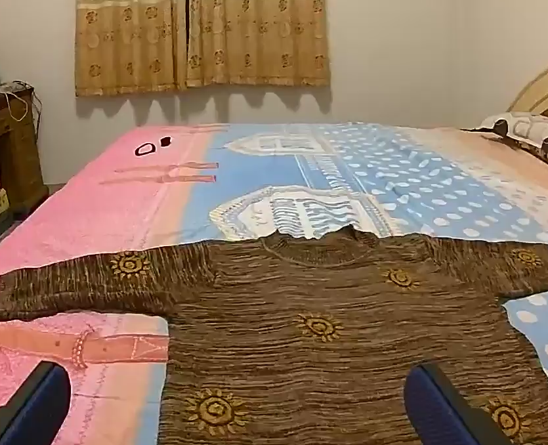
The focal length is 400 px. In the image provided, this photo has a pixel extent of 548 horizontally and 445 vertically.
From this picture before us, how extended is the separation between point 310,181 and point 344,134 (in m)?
0.58

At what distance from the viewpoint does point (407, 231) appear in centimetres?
69.1

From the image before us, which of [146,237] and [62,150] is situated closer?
[146,237]

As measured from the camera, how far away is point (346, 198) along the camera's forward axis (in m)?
0.82

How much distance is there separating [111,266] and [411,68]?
2379mm

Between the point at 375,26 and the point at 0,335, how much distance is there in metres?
2.48

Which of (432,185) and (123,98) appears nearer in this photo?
(432,185)

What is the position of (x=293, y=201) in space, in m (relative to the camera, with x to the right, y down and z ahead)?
(0.038, -0.041, 0.794)

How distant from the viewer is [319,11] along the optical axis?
214.5 centimetres

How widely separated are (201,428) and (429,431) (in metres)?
0.27

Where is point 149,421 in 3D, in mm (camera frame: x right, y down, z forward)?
(-108, 175, 313)

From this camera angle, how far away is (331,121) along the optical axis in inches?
97.42

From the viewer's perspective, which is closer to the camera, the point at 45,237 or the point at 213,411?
the point at 213,411

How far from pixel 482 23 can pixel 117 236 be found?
2490 mm

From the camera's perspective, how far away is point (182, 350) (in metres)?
0.40

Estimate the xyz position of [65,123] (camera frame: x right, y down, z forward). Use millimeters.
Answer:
(-1319, -658, 2299)

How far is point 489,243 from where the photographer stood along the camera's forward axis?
625 millimetres

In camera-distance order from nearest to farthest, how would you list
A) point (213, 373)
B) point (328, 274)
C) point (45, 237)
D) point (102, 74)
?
1. point (213, 373)
2. point (328, 274)
3. point (45, 237)
4. point (102, 74)

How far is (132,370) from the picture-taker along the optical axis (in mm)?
367

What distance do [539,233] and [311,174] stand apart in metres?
0.55

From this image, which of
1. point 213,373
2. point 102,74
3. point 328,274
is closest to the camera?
point 213,373

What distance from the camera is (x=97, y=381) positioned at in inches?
13.61

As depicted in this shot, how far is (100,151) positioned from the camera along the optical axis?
7.879 ft
